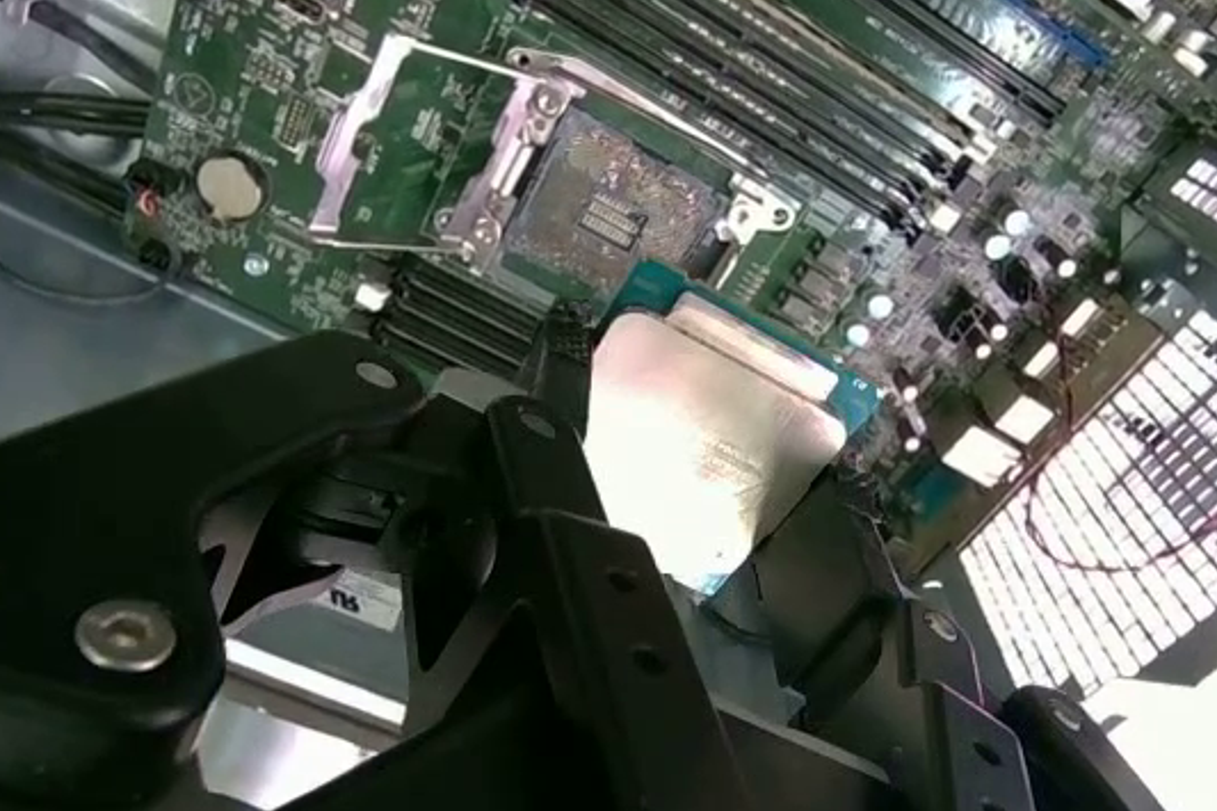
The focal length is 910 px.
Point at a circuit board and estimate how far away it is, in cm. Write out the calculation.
Location: (889, 151)
Edges: (133, 171), (1149, 171)
Span in the image = 1149 − 133 = 1016 px
Physical span ≈ 32.0 cm
Depth = focal length × physical span / span in the image = 910 × 32.0 / 1016 = 28.7 cm
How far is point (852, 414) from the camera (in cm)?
14.4
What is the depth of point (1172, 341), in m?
0.278
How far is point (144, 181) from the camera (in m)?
0.279
